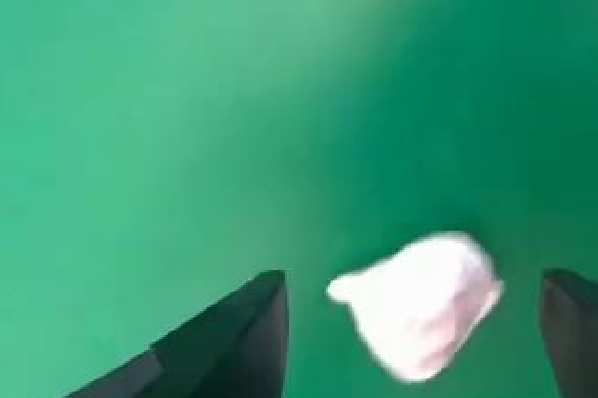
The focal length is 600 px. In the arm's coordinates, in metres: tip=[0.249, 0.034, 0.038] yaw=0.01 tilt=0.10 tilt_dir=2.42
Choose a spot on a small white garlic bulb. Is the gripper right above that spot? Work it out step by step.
Small white garlic bulb: at (419, 304)
Going straight down, the gripper lands at: (410, 248)
Error right in the image ≈ 0.002 m
Error up in the image ≈ -0.009 m
Image right, in the arm's axes = (cos(yaw), sin(yaw)) = (cos(0.01), sin(0.01)) = (1.000, 0.010)
Image up, in the arm's axes = (-sin(yaw), cos(yaw)) = (-0.010, 1.000)
Move = error right × image right + error up × image up = 0.002 × (1.000, 0.010) + (-0.009) × (-0.010, 1.000) = (0.002, -0.009) m
New position = tip + move = (0.249, 0.034) + (0.002, -0.009) = (0.251, 0.025) m
Length of the move = √(0.002² + (-0.009)²) = 0.009 m
Lined up (within 0.02 m)? 0.009 < 0.02, so yes
